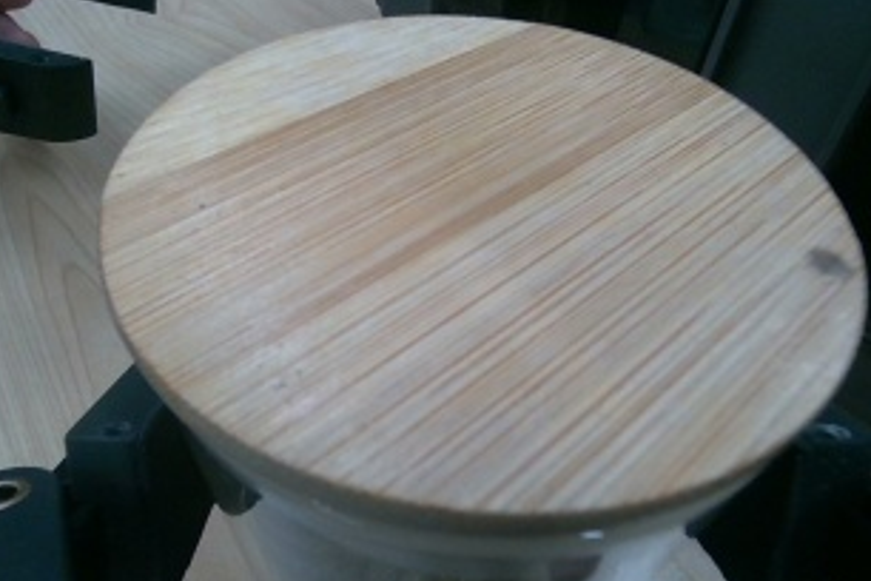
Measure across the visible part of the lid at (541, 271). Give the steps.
Physical size ≈ 7.3 cm
Endpoints: (103, 271), (863, 271)
Size in pixels = 863 - 103 = 760 px
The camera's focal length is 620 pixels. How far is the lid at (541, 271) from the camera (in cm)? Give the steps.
Depth = focal length · physical size / size in pixels = 620 · 7.3 / 760 = 6.0 cm
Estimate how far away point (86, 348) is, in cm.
21.6
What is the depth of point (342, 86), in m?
0.079
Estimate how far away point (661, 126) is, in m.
0.074
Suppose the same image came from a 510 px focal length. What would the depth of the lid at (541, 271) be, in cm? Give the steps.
Depth = focal length · physical size / size in pixels = 510 · 7.3 / 760 = 4.9 cm
